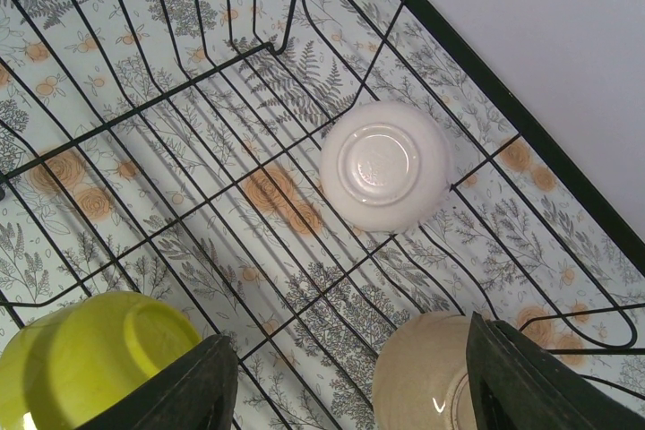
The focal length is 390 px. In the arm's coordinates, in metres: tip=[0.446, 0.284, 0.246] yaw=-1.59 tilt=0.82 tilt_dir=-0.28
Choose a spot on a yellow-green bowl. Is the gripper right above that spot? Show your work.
Yellow-green bowl: pixel (85, 354)
Spot straight below the gripper: (280, 355)
Error right in the image ≈ -0.099 m
Error up in the image ≈ 0.000 m
Image right, in the arm's axes = (cos(yaw), sin(yaw)) = (cos(-1.59), sin(-1.59)) = (-0.019, -1.000)
Image up, in the arm's axes = (-sin(yaw), cos(yaw)) = (1.000, -0.019)
Move = error right × image right + error up × image up = -0.099 × (-0.019, -1.000) + 0.000 × (1.000, -0.019) = (0.002, 0.099) m
Goal = tip + move = (0.446, 0.284) + (0.002, 0.099) = (0.448, 0.383) m
Length of the move = √(0.002² + 0.099²) = 0.099 m
Lined up (within 0.02 m)? 0.099 ≥ 0.02, so no
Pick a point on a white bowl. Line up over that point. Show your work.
White bowl: pixel (386, 169)
Spot straight below the gripper: (280, 355)
Error right in the image ≈ 0.064 m
Error up in the image ≈ 0.127 m
Image right, in the arm's axes = (cos(yaw), sin(yaw)) = (cos(-1.59), sin(-1.59)) = (-0.019, -1.000)
Image up, in the arm's axes = (-sin(yaw), cos(yaw)) = (1.000, -0.019)
Move = error right × image right + error up × image up = 0.064 × (-0.019, -1.000) + 0.127 × (1.000, -0.019) = (0.126, -0.066) m
Goal = tip + move = (0.446, 0.284) + (0.126, -0.066) = (0.572, 0.218) m
Length of the move = √(0.126² + (-0.066)²) = 0.142 m
Lined up before the move (within 0.02 m)? 0.142 ≥ 0.02, so no
